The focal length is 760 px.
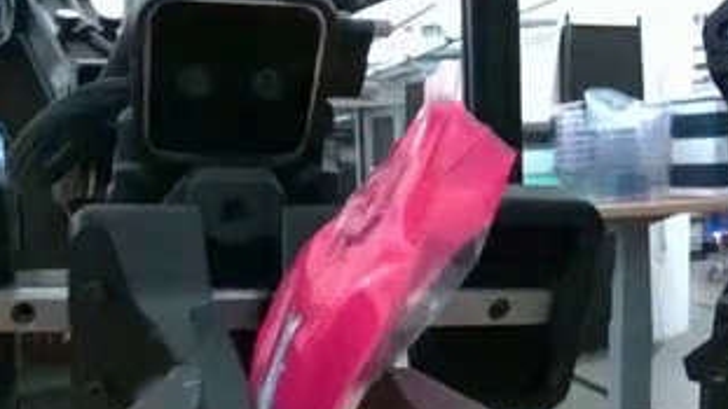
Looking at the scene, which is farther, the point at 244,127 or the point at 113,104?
the point at 113,104

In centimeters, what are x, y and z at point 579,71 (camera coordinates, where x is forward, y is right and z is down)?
(343.0, 87.1, -54.7)

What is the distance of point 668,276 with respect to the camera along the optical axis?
342.3 cm

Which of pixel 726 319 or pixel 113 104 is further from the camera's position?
pixel 726 319

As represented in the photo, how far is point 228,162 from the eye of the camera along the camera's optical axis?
0.659 feet

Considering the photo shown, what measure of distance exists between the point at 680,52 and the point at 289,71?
400.4 cm

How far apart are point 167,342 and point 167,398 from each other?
5.1 centimetres

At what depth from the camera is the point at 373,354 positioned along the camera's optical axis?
0.097 m

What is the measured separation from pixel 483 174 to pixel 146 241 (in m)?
0.083

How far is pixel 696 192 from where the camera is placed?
2.241m

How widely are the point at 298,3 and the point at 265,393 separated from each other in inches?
3.99

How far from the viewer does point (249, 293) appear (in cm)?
18.4

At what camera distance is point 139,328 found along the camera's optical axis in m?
0.148

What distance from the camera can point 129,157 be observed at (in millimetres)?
200

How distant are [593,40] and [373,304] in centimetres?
357.8

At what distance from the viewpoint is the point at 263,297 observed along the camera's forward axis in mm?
182

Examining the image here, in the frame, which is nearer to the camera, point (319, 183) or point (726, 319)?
point (319, 183)

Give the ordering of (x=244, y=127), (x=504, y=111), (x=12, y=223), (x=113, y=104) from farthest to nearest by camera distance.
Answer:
(x=504, y=111), (x=113, y=104), (x=244, y=127), (x=12, y=223)

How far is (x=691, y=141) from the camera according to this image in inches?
87.47

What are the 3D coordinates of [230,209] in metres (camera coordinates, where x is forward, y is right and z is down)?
(0.189, -0.034, 0.001)

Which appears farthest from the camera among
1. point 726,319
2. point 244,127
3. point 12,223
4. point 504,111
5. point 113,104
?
point 726,319

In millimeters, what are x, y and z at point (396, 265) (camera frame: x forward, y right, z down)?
(95, 4, 8)

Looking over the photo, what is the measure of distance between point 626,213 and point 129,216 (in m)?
2.129
